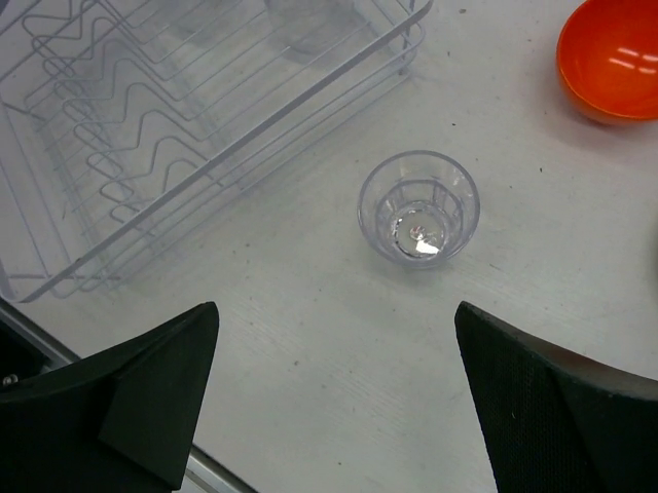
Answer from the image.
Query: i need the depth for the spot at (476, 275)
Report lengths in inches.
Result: 13.6 inches
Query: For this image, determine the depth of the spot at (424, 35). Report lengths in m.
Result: 0.389 metres
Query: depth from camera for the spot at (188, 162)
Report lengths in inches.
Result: 16.7 inches
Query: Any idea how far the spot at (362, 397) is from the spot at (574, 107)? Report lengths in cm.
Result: 31.4 centimetres
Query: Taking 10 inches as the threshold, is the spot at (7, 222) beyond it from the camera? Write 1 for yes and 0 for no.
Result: 1
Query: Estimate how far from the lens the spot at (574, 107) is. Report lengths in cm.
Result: 35.1 centimetres
